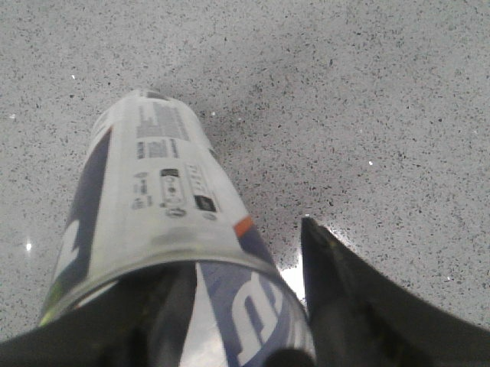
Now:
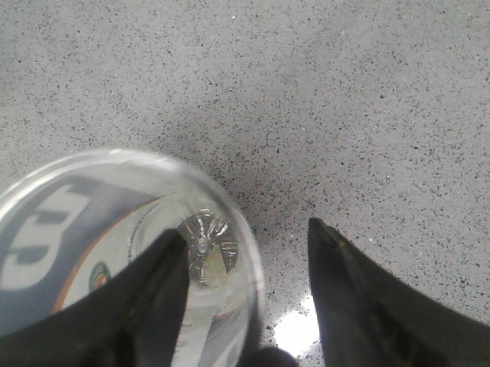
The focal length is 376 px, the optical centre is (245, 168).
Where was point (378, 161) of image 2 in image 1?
[322, 46]
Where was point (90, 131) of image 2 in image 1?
[36, 21]
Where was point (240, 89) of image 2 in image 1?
out of view
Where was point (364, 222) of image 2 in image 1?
[308, 102]
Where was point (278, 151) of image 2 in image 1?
[225, 37]
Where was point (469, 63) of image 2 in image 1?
out of view
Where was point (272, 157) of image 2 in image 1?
[220, 43]
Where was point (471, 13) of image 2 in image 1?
out of view
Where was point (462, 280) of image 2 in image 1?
[400, 153]
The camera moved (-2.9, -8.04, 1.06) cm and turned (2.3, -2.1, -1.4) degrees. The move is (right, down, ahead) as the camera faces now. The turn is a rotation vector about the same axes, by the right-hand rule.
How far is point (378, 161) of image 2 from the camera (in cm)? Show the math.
Match in image 1: (322, 46)
Lens distortion: small
Without the rotation = (322, 46) rotated by (-2.3, 2.1, 1.4) degrees = (338, 64)
Parallax in y = 64 − 161 = -97 px
Pixels from centre = 64 − 168 = -104 px
Depth = (focal length × move down − pixels from centre × move ahead) / parallax = (376 × (-8.04) − (-104) × 1.06) / (-97) = (-3023.04 − (-110.24)) / (-97) = -2912.8 / (-97) = 30.0 cm
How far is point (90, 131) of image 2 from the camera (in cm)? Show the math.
Match in image 1: (36, 21)
Lens distortion: small
Without the rotation = (36, 21) rotated by (-2.3, 2.1, 1.4) degrees = (60, 36)
Parallax in y = 36 − 131 = -95 px
Pixels from centre = 36 − 168 = -132 px
Depth = (focal length × move down − pixels from centre × move ahead) / parallax = (376 × (-8.04) − (-132) × 1.06) / (-95) = (-3023.04 − (-139.92)) / (-95) = -2883.12 / (-95) = 30.3 cm
